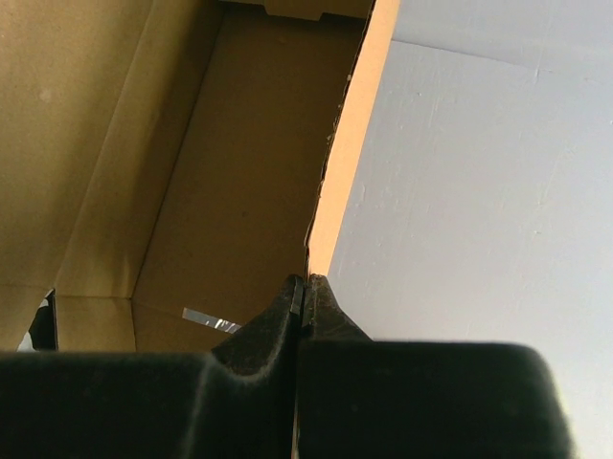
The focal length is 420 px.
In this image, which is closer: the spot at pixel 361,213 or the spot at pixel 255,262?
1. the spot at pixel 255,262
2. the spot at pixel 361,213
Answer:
1. the spot at pixel 255,262
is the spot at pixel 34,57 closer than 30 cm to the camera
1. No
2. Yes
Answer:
2. Yes
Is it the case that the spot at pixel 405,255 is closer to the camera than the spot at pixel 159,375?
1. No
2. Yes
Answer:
1. No
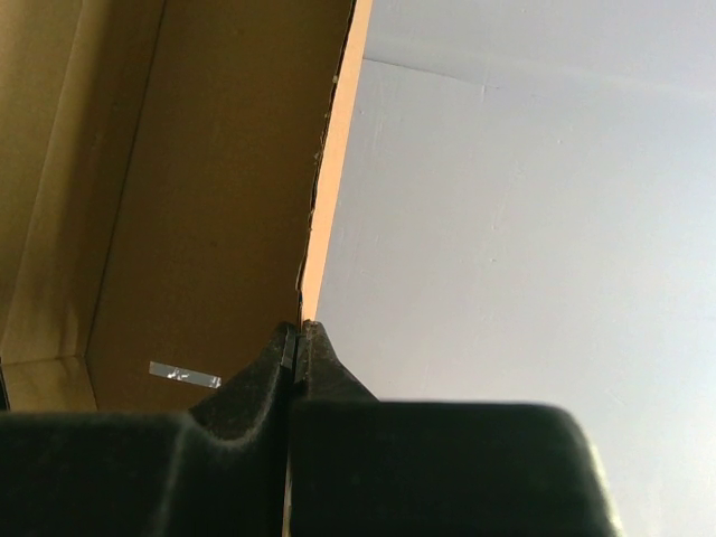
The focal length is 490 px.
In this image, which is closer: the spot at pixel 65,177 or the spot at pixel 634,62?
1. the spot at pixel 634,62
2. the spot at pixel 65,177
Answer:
2. the spot at pixel 65,177
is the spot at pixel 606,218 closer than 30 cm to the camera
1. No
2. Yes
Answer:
1. No
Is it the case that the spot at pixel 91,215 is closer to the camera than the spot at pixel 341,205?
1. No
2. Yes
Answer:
2. Yes
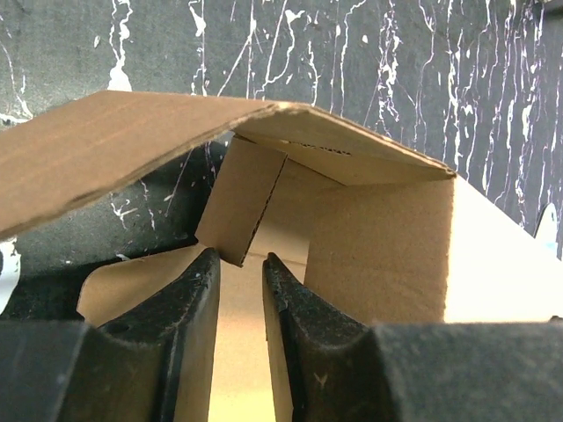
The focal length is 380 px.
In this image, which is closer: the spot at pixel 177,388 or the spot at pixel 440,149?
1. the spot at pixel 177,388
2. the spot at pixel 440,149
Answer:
1. the spot at pixel 177,388
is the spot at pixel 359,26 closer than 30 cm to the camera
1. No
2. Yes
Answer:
2. Yes
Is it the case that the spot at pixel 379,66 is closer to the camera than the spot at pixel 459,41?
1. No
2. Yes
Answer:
2. Yes
